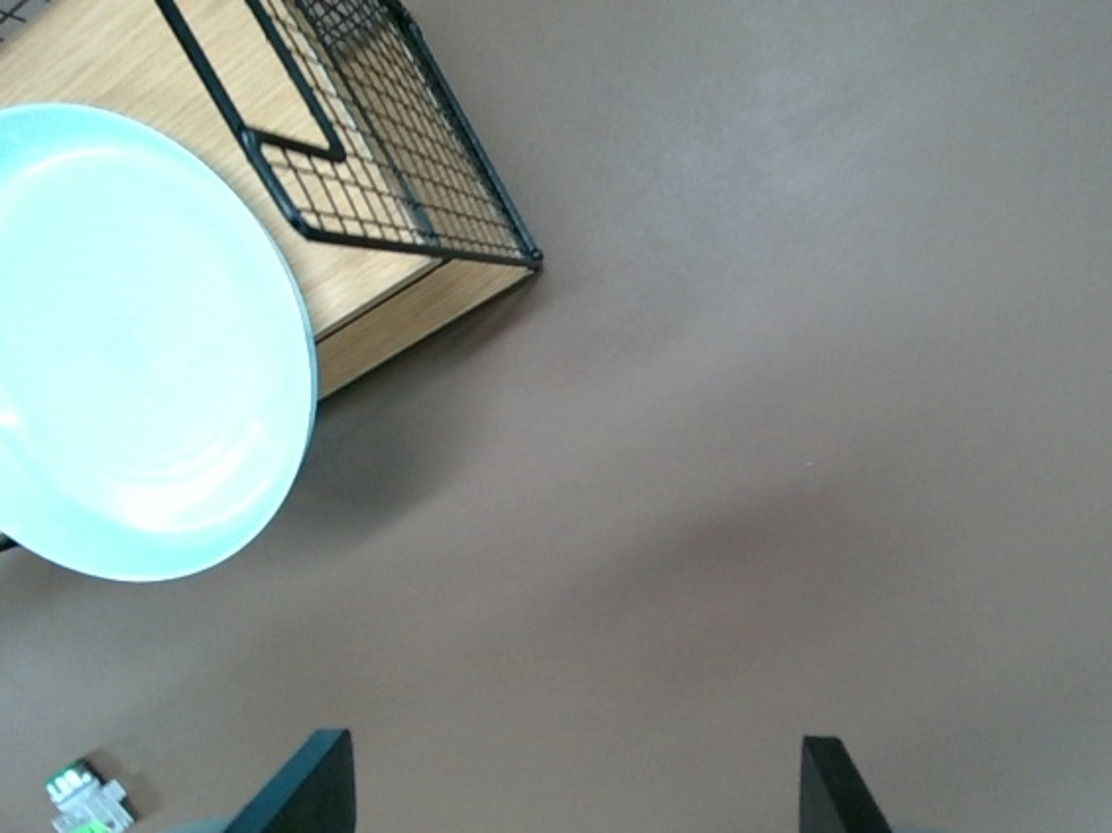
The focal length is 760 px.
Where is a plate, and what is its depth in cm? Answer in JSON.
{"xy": [160, 345], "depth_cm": 30.6}
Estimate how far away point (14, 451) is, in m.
0.320
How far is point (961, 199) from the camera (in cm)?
40.3
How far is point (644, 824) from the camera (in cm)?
52.2
